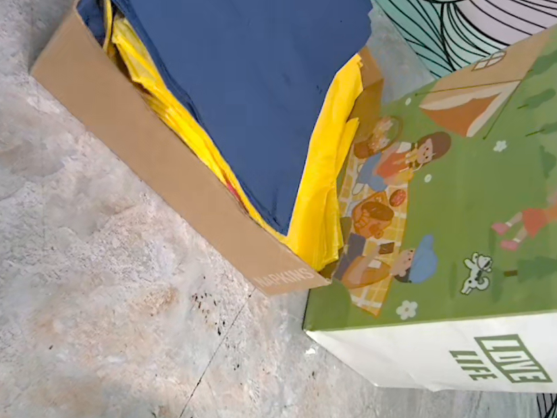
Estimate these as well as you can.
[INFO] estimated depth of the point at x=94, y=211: 244 mm
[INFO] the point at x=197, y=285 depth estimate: 285 mm
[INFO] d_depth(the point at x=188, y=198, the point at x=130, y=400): 38 mm
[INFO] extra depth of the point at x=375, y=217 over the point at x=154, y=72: 164 mm
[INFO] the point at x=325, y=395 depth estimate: 355 mm
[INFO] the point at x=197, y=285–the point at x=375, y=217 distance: 160 mm
